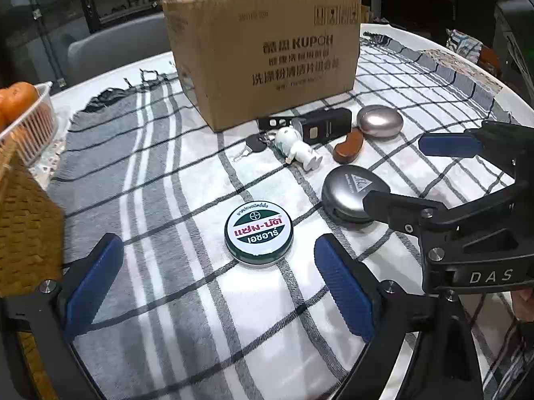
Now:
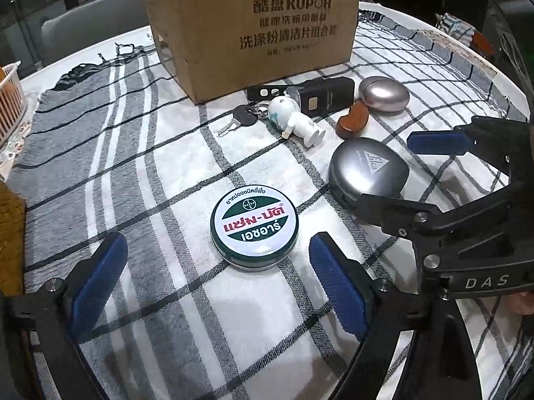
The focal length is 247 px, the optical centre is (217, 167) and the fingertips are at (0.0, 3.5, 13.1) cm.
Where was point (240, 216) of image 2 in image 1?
[247, 224]
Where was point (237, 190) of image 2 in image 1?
[246, 205]
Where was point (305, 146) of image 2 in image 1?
[304, 169]
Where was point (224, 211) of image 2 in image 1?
[235, 220]
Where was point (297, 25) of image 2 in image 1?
[303, 62]
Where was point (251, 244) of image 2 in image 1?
[255, 245]
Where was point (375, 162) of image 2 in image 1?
[360, 183]
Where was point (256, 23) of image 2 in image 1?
[266, 62]
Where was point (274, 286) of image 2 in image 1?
[273, 279]
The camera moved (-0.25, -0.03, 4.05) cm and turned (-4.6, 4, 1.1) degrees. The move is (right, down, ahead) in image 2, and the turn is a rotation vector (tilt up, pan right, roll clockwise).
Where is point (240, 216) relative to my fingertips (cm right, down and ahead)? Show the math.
Same point in image 1: (247, 224)
Lens distortion: too large to triangulate
Depth by eye ≈ 13.0 cm
Right of the camera = (x − centre x) × depth ÷ focal length = (240 − 217) × 13.0 ÷ 247 = 1.2 cm
Down from the camera = (y − centre y) × depth ÷ focal length = (216 − 167) × 13.0 ÷ 247 = 2.6 cm
Offset = (right, down, depth) − fingertips = (1.2, 2.6, 13.0) − (0.0, 3.5, 13.1) = (1.2, -0.9, -0.1) cm
Between the fingers? yes
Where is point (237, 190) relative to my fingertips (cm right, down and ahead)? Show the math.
Same point in image 1: (246, 205)
Lens distortion: small
With the camera's turn undone = (246, 205) rotated by (4.6, -4, -1.1) degrees = (229, 184)
Disparity in x = 229 − 237 = -8 px, too small to triangulate
Depth by eye ≈ 14.2 cm
Right of the camera = (x − centre x) × depth ÷ focal length = (237 − 217) × 14.2 ÷ 247 = 1.1 cm
Down from the camera = (y − centre y) × depth ÷ focal length = (190 − 167) × 14.2 ÷ 247 = 1.3 cm
Offset = (right, down, depth) − fingertips = (1.1, 1.3, 14.2) − (0.0, 3.5, 13.1) = (1.1, -2.2, 1.1) cm
Between the fingers? no
